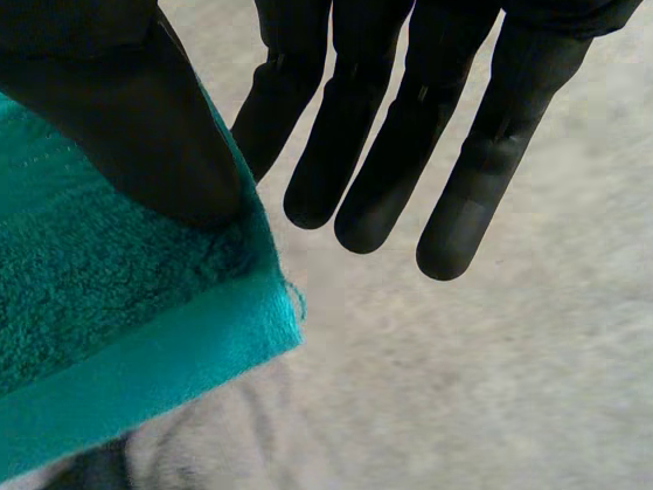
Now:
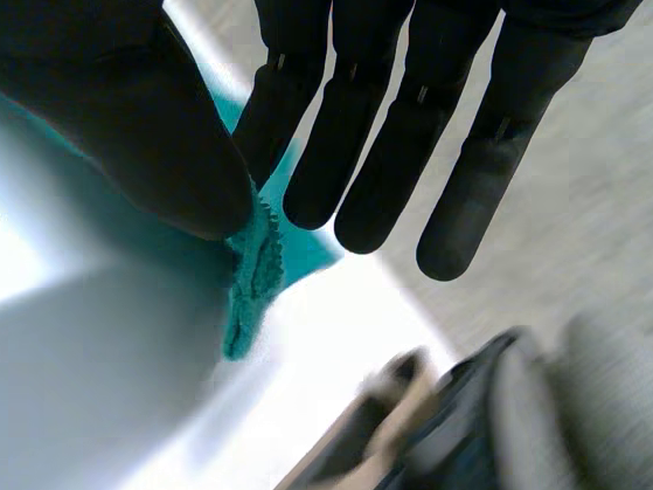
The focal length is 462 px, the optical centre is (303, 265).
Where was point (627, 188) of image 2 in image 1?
[373, 257]
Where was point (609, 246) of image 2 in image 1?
[362, 294]
